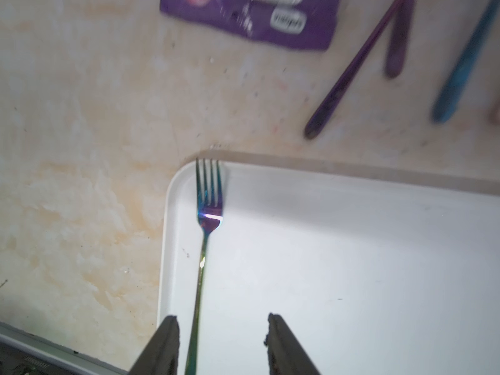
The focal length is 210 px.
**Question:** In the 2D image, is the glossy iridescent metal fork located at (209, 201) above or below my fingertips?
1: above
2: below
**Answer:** 1

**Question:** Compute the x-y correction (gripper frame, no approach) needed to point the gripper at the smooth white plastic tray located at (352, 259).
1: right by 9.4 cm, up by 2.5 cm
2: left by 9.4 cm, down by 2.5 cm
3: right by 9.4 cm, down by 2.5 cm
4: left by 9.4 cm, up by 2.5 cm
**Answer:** 3

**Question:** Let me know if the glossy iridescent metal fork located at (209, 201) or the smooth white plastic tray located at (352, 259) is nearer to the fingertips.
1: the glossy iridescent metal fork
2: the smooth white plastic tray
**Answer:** 1

